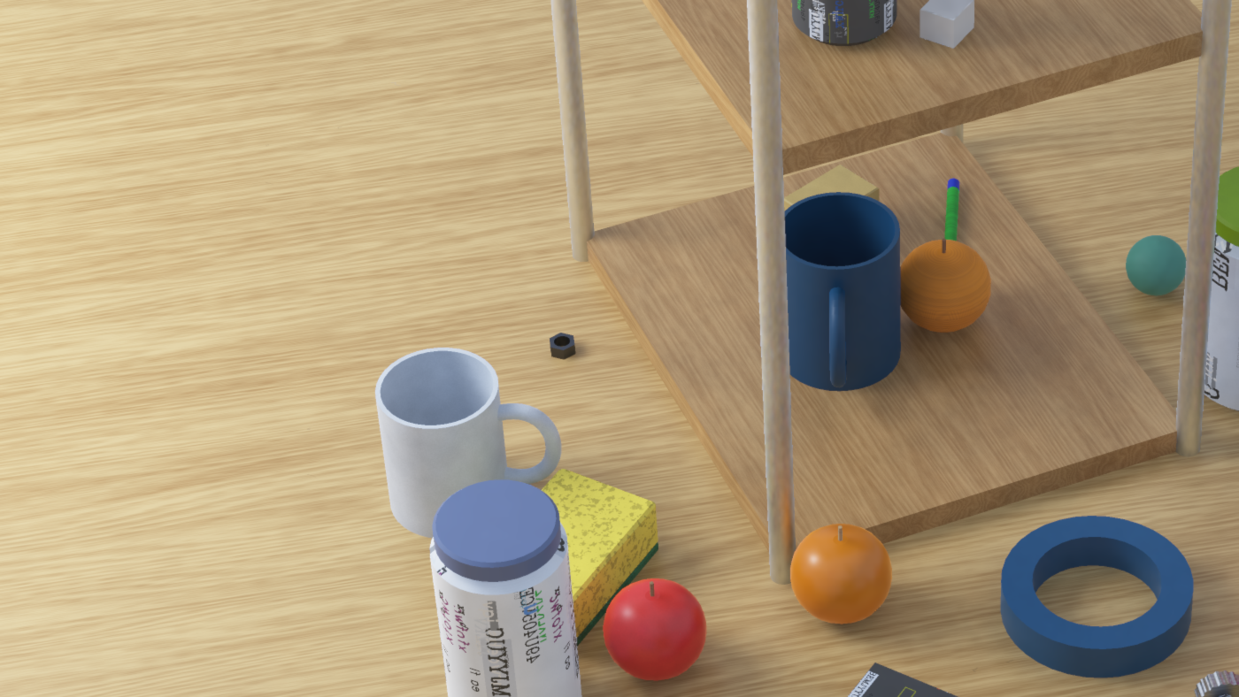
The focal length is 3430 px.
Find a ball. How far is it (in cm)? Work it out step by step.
Pixel: (1156, 265)
Opposite edges: (1155, 235), (1155, 294)
Size in the image = 294 - 235 = 59 px
Actual size ≈ 3.9 cm
Distance from the camera = focal length × actual size / size in the image = 3430 × 3.9 / 59 = 226.7 cm
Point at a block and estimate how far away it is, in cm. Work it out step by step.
Pixel: (947, 21)
Opposite edges: (920, 24), (973, 24)
Size in the image = 973 - 920 = 53 px
Actual size ≈ 3.1 cm
Distance from the camera = focal length × actual size / size in the image = 3430 × 3.1 / 53 = 200.6 cm
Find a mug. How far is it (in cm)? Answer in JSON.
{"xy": [448, 432], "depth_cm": 206.8}
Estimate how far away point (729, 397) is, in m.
2.18
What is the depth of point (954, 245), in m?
2.20
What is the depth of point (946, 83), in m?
1.92
